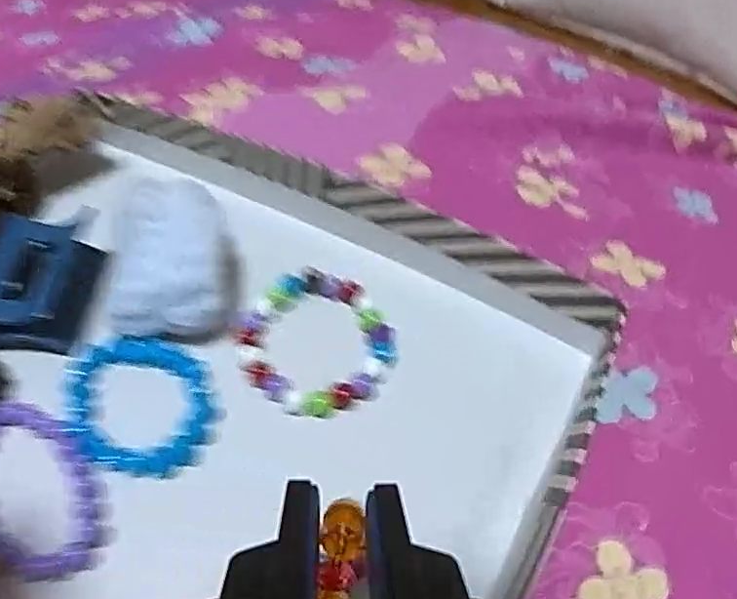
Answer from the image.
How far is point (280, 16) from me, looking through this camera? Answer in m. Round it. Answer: 0.54 m
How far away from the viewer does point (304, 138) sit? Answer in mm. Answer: 356 mm
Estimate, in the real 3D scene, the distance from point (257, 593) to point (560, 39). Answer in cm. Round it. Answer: 76 cm
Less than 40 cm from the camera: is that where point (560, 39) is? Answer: no
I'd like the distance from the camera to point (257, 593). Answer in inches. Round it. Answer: 3 in
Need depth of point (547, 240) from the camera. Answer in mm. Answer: 321 mm
